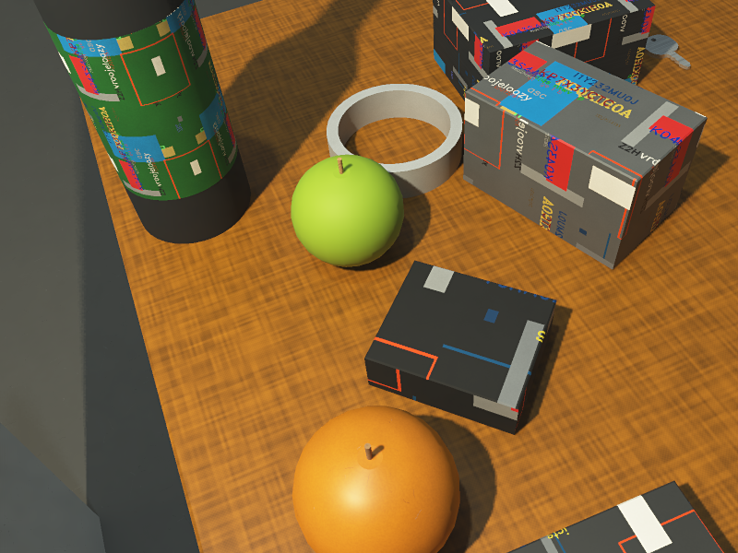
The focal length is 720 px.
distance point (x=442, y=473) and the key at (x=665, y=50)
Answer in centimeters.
40.3
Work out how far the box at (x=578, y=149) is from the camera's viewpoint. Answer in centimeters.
38.3
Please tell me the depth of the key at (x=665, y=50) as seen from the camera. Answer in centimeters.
54.2
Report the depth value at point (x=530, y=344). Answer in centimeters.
36.2
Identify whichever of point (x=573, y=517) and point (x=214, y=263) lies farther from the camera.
point (x=214, y=263)
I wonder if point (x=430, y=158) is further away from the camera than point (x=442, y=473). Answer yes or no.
yes
